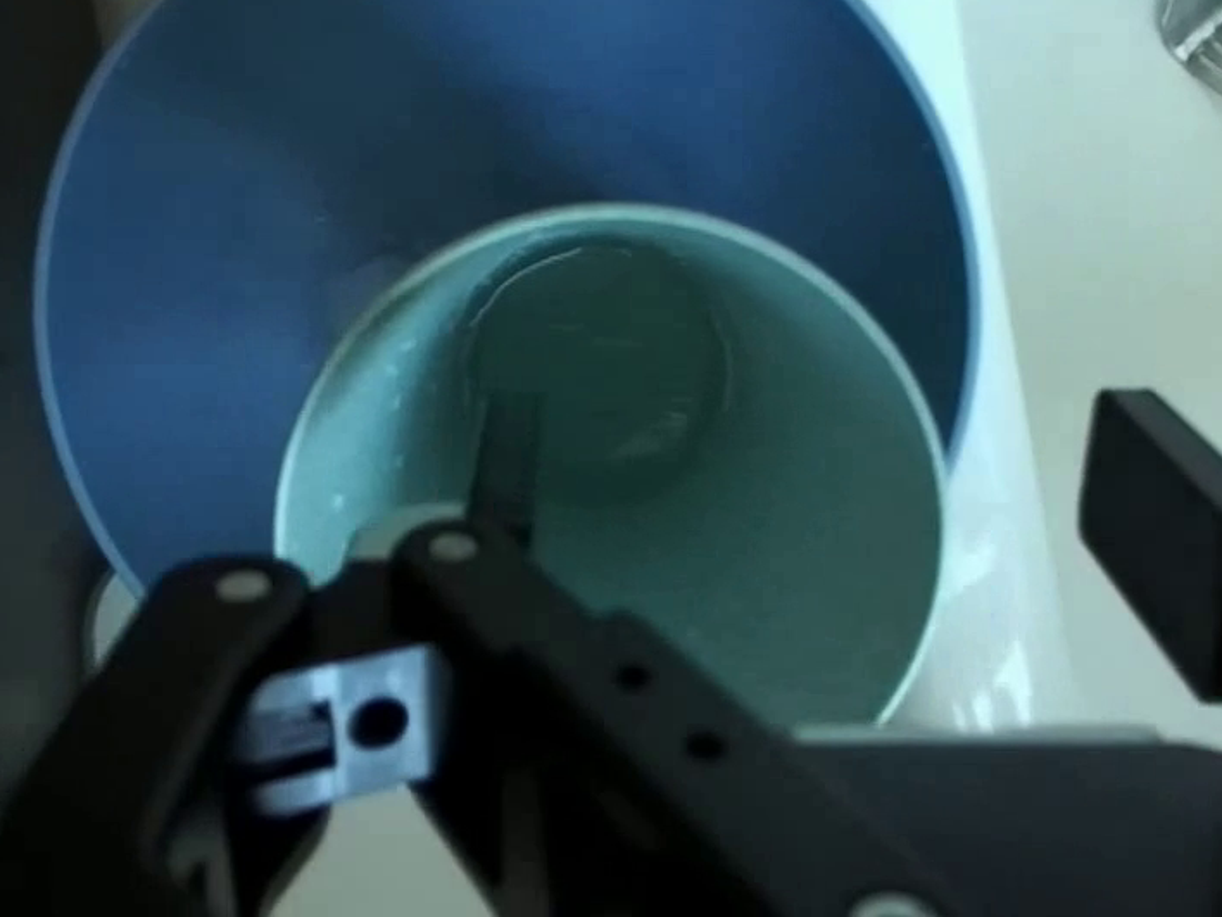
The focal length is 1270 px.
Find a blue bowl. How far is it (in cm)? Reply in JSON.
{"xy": [503, 30], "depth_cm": 25.9}
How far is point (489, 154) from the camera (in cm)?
28.3
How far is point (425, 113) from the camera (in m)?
0.27
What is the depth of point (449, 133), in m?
0.28
